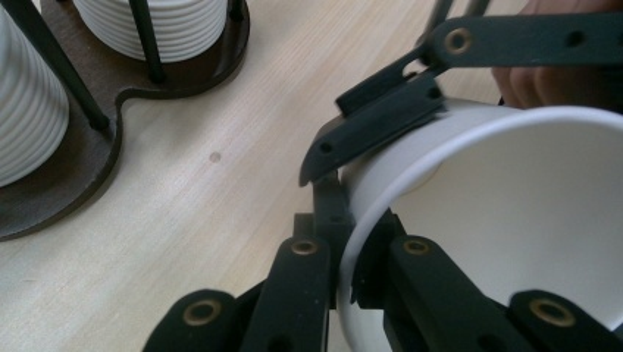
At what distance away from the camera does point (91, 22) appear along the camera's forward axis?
156mm

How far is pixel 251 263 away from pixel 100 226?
0.08 m

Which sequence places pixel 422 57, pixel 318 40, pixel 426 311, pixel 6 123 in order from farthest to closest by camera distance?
pixel 318 40
pixel 6 123
pixel 422 57
pixel 426 311

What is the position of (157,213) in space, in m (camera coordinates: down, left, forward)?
(0.019, 0.080, 0.166)

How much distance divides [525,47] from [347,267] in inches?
2.46

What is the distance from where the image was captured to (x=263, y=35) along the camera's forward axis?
213 millimetres

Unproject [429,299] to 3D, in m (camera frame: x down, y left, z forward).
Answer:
(0.021, -0.020, 0.054)

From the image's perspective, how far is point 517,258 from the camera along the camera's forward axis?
112 millimetres

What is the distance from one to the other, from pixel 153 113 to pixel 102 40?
44mm

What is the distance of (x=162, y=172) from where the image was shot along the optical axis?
172mm

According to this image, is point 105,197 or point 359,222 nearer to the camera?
point 359,222

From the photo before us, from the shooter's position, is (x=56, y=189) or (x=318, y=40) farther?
(x=318, y=40)

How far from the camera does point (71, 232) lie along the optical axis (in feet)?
0.50

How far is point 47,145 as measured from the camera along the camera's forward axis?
0.14 m

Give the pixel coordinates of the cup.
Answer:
[513, 220]

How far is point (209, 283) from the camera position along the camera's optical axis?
0.541 feet

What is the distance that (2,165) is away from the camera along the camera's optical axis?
0.13m

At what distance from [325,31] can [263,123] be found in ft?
0.29
